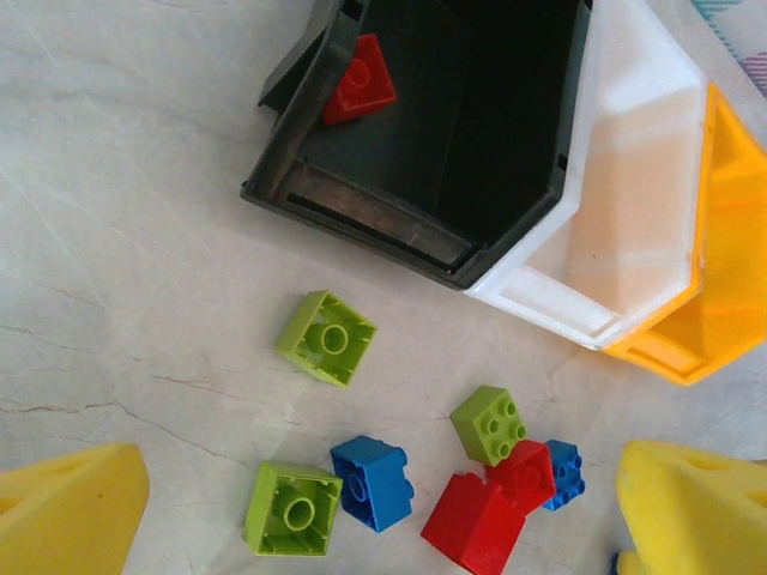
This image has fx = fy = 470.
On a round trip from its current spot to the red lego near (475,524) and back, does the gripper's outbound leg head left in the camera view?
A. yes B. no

B

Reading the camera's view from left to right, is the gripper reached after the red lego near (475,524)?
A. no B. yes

A

